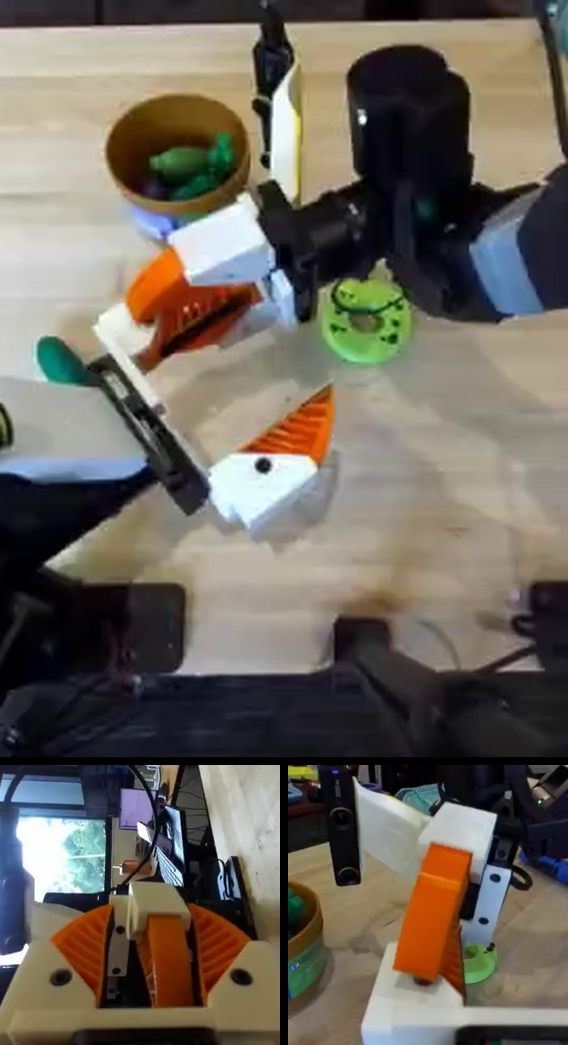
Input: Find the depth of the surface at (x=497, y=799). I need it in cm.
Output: 24.4 cm
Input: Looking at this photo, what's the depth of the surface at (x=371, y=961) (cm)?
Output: 37.2 cm
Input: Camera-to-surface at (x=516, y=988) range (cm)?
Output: 34.0 cm
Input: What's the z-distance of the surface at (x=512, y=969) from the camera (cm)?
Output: 36.4 cm
